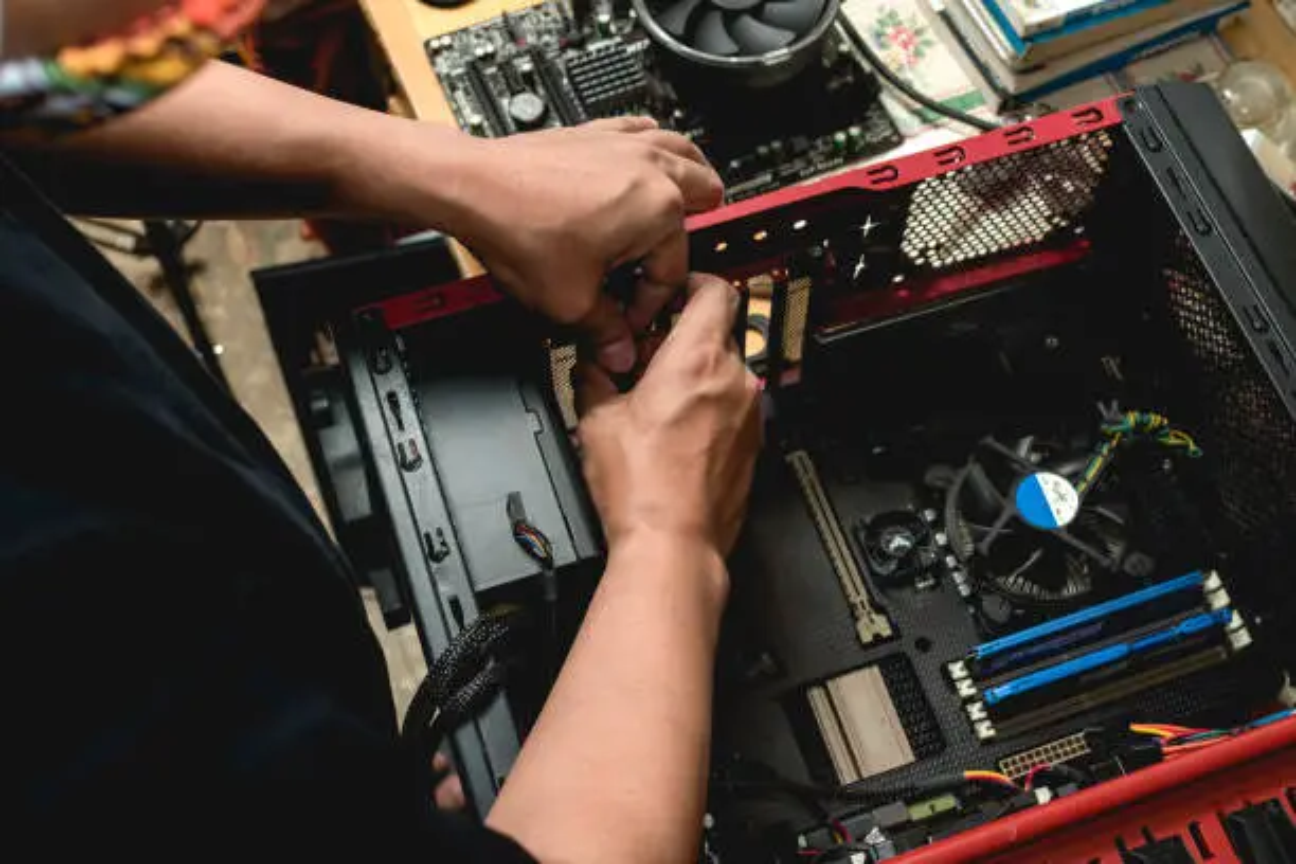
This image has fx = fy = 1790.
What's the end-to-end length of the cpu cooler fan @ [1062, 509]?
A. 4.4 cm
B. 7.3 cm
C. 20.2 cm
D. 12.1 cm
D

Give an estimate of the overall length of the ram slot @ [1091, 625].
A. 2.7 cm
B. 12.8 cm
C. 5.9 cm
B

What's the camera's distance to the cpu cooler fan @ [1062, 509]?
A. 175.2 cm
B. 80.7 cm
C. 37.1 cm
D. 380.5 cm
B

will need to grip the cpu cooler fan @ [1062, 509], how wide is it
A. 7.6 cm
B. 14.4 cm
C. 27.2 cm
A

How wide does the hand have to open to take the colorful wire bundle @ [1134, 433] (centimeters)?
1.2 cm

